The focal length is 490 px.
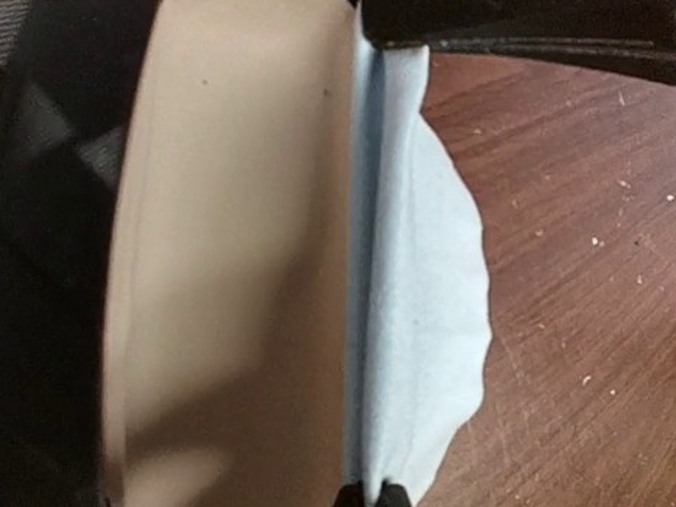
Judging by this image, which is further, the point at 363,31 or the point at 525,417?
the point at 525,417

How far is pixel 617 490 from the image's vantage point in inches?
7.21

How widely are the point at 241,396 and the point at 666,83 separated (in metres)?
0.123

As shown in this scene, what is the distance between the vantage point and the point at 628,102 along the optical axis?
239 mm

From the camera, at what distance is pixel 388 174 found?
97 mm

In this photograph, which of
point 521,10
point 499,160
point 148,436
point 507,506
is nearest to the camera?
point 521,10

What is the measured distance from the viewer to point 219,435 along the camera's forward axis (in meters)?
0.110

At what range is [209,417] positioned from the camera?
0.109 m

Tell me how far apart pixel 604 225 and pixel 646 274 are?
0.045m

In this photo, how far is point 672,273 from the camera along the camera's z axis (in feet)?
0.767

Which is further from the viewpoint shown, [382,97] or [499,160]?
[499,160]

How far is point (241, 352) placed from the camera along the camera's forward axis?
11.5cm

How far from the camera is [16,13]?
100 mm

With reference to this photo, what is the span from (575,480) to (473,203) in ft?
0.400

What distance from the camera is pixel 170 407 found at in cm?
10.5

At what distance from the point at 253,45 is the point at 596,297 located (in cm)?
16.9

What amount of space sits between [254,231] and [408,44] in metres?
0.060

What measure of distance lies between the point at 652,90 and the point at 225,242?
29.4cm

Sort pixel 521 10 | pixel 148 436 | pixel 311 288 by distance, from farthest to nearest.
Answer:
1. pixel 311 288
2. pixel 148 436
3. pixel 521 10

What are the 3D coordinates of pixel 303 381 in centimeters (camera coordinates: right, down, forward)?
(-0.9, 3.3, 12.1)

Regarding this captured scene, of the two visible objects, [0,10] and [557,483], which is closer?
[0,10]

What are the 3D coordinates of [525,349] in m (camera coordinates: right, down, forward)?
(0.067, 0.035, 0.165)

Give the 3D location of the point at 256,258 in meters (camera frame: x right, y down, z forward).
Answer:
(-0.020, 0.001, 0.121)
